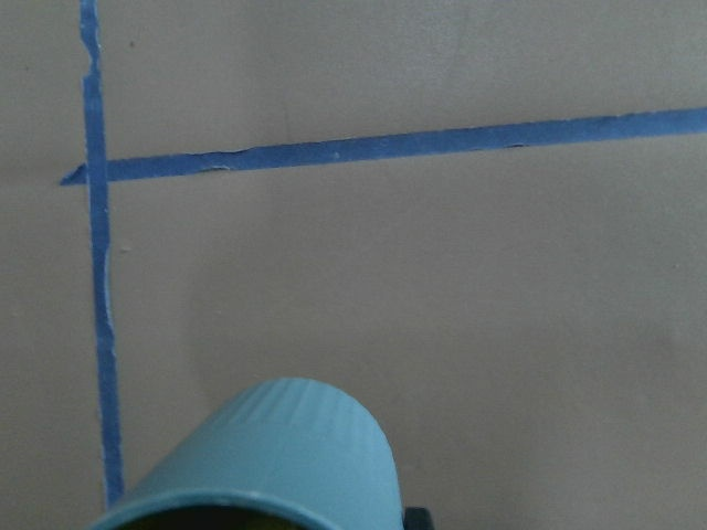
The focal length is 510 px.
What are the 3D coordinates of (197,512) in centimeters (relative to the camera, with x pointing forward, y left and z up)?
(16.8, 5.2, -8.2)

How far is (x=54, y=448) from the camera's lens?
242 millimetres

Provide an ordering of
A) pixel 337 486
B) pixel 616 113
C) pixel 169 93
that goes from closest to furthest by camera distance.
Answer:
1. pixel 337 486
2. pixel 616 113
3. pixel 169 93

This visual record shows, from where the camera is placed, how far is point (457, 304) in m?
0.218

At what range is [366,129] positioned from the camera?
8.79 inches

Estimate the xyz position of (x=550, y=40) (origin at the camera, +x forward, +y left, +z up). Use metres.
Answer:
(0.214, -0.082, 0.094)

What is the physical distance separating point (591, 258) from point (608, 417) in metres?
0.066

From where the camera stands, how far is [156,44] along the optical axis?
23.5 centimetres

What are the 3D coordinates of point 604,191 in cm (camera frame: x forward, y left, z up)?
(21.1, -10.3, 3.0)

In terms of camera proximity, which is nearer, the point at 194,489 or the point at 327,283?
the point at 194,489

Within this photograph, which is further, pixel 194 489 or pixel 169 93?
pixel 169 93

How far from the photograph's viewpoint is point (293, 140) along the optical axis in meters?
0.227

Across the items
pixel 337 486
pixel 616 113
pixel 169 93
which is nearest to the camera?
pixel 337 486

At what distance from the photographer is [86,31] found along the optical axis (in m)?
0.239

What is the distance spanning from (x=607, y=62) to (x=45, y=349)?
28.2 cm

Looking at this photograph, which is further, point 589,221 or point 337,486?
point 589,221

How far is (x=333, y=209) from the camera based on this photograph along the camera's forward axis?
225 mm

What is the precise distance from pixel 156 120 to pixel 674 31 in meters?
0.226

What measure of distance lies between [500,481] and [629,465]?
5.2cm

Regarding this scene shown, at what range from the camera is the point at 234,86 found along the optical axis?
23.1 centimetres

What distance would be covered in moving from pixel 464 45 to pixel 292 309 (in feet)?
0.447

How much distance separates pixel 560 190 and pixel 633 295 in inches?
2.06

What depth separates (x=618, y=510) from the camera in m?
0.210
